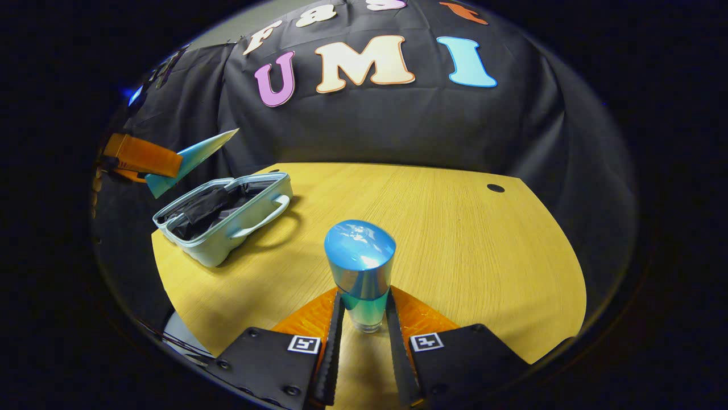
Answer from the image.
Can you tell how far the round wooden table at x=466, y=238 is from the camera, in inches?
11.2 in
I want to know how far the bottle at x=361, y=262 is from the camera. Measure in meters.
0.082 m
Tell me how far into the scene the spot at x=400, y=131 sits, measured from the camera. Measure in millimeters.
591 mm
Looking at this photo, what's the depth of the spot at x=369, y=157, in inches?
27.1 in
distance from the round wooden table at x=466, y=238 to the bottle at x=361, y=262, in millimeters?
275 mm
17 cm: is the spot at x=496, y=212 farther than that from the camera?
yes
